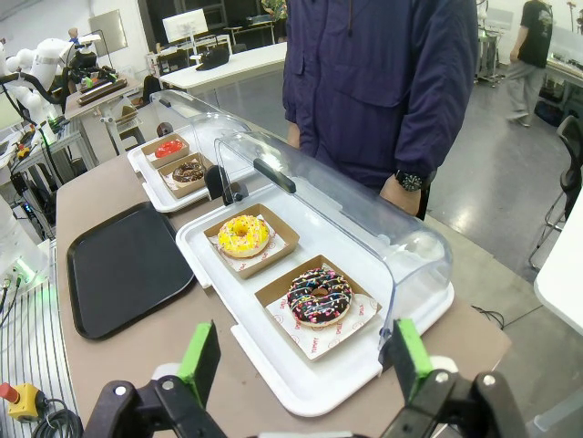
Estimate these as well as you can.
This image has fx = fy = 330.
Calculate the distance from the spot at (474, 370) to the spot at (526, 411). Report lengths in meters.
Estimated: 0.916 meters.

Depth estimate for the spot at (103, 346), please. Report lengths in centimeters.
Maybe 47.9 centimeters.

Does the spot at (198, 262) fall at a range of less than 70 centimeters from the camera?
yes

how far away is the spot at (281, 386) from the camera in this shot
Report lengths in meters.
About 0.376 meters.

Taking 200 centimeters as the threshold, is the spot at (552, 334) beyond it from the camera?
no

